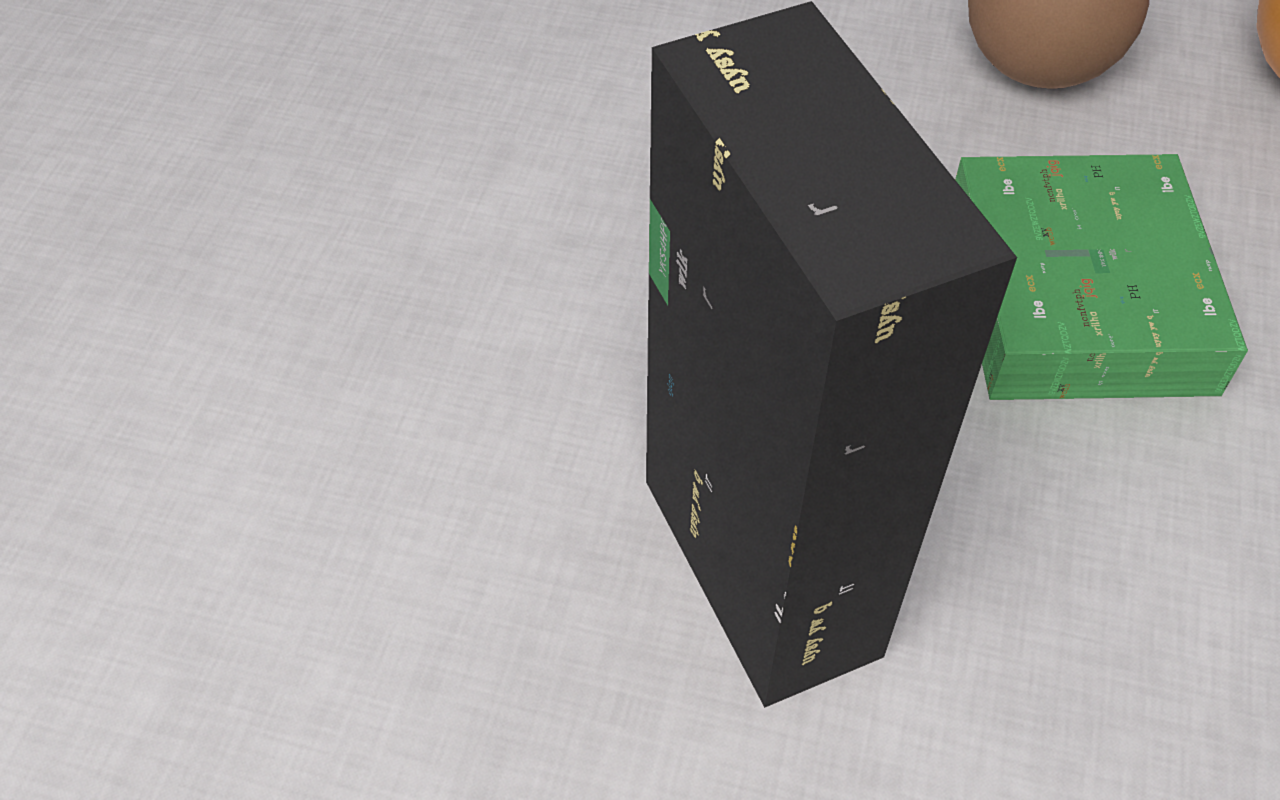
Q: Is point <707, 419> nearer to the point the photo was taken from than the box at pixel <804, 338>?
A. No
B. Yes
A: A. No
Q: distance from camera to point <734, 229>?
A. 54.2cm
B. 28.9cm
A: B. 28.9cm
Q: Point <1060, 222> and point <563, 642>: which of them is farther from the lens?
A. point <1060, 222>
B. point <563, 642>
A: A. point <1060, 222>
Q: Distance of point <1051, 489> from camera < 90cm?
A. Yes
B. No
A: A. Yes
